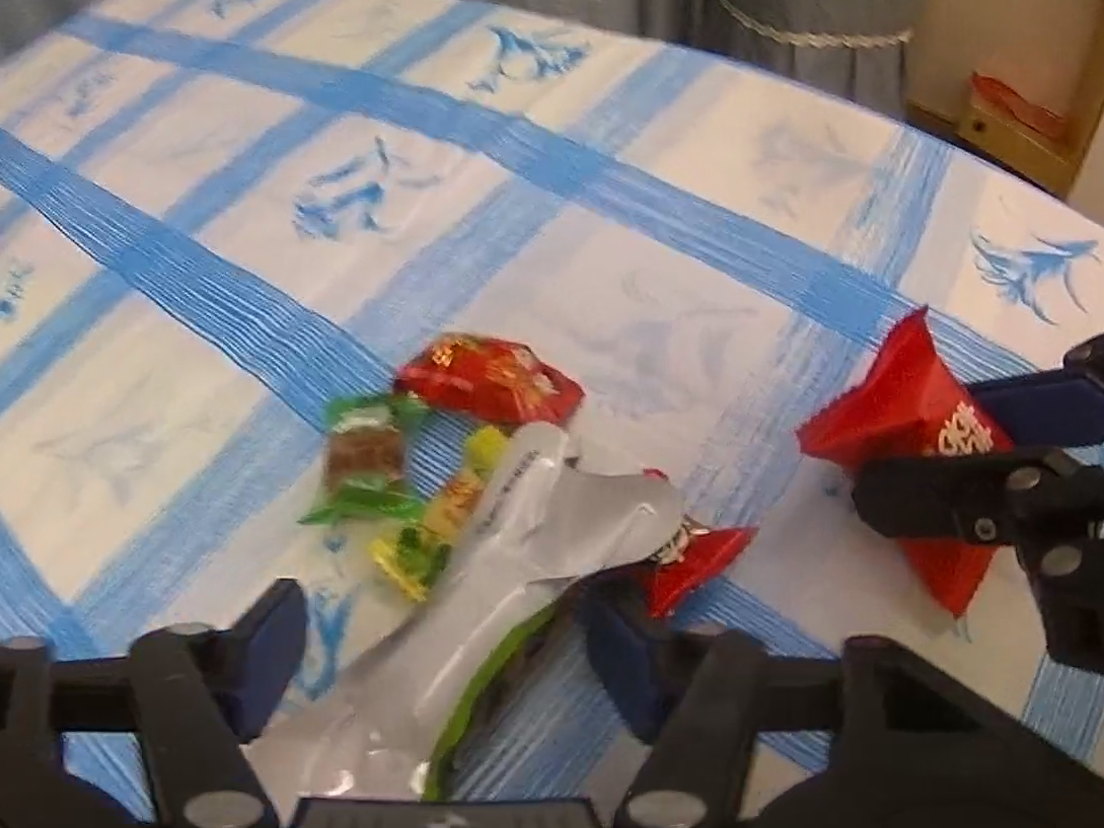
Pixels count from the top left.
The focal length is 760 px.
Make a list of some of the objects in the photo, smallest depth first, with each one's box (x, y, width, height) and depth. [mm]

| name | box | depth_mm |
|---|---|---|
| yellow wrapped candy | [370, 426, 139, 176] | 178 |
| green wrapped candy | [302, 394, 125, 130] | 188 |

